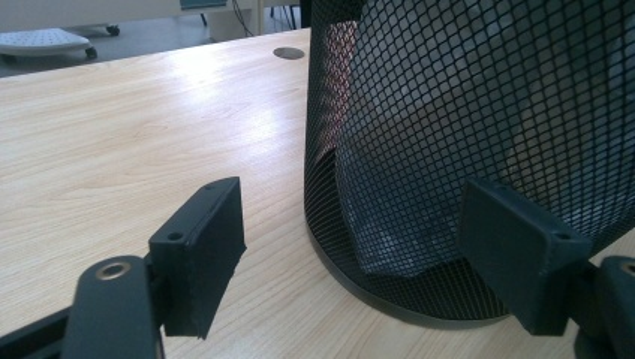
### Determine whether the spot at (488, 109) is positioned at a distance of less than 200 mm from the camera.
Yes

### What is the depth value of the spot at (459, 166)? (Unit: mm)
About 141 mm

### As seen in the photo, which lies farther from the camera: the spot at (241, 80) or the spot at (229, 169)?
The spot at (241, 80)

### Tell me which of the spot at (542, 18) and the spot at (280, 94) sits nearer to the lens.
The spot at (542, 18)

